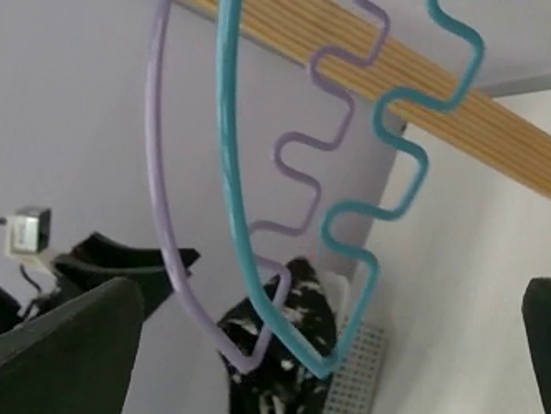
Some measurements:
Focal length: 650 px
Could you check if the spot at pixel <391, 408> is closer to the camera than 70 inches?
yes
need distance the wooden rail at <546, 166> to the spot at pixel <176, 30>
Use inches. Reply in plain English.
The straight-line distance between the wooden rail at <546, 166> and the spot at pixel <176, 30> is 25.9 inches.
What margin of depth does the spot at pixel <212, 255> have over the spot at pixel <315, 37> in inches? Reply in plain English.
Compared with the spot at pixel <315, 37>, the spot at pixel <212, 255> is farther from the lens by 23.7 inches.
